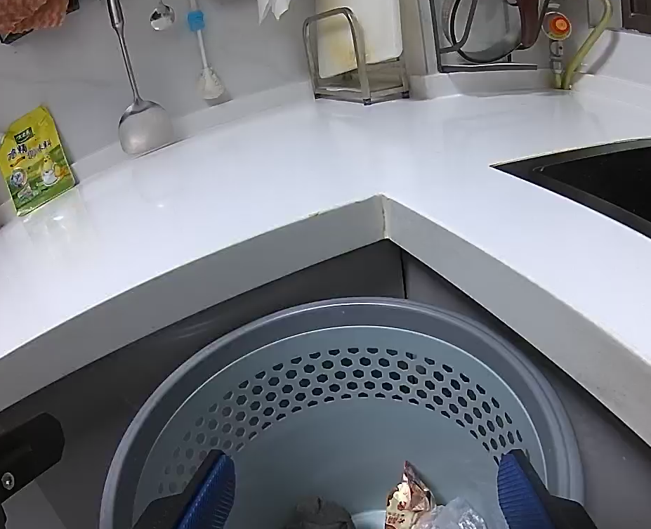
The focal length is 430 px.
<question>Can you tell how far the spot at [4, 345] is from the camera (metres)? Reply in plain English.</question>
<answer>Looks like 0.240 m.</answer>
<question>whats closer to the camera the spot at [640, 334] or the spot at [409, 201]
Reply in plain English.</question>
<answer>The spot at [640, 334].</answer>
<question>is the spot at [166, 61] behind the spot at [282, 485] depth-wise</question>
<answer>yes</answer>
<question>I need to know if the spot at [36, 207] is closer than 1 m to the camera.</question>
<answer>yes</answer>
<question>Is the spot at [477, 201] nearer than 0.2 m to the camera or not?</question>
<answer>no</answer>
